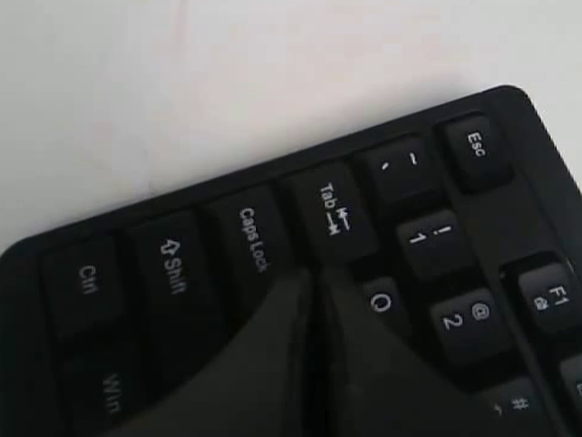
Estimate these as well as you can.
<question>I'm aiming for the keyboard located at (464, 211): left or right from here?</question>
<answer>Right.</answer>
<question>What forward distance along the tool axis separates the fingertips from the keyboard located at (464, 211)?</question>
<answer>2.6 centimetres.</answer>
